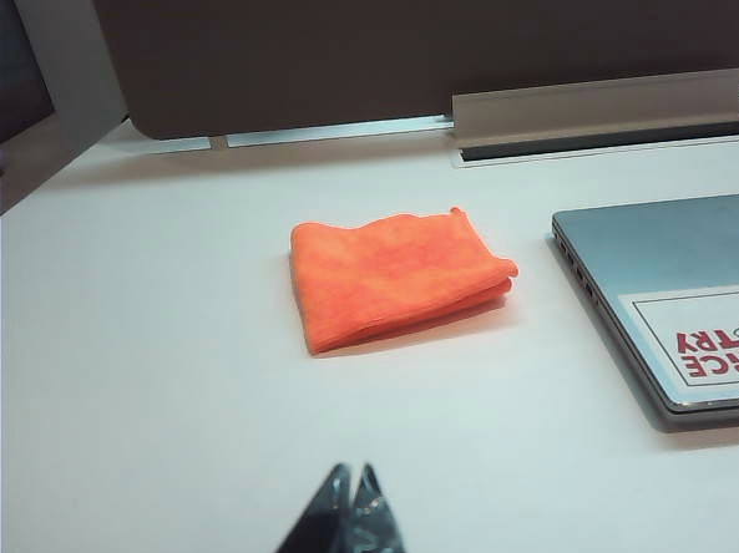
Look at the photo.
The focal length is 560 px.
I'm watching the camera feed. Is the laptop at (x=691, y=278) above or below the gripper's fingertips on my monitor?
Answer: above
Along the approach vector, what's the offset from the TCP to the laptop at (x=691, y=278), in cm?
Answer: 26 cm
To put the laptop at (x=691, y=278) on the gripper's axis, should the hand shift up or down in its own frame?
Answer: down
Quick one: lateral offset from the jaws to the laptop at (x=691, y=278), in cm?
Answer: 19 cm right
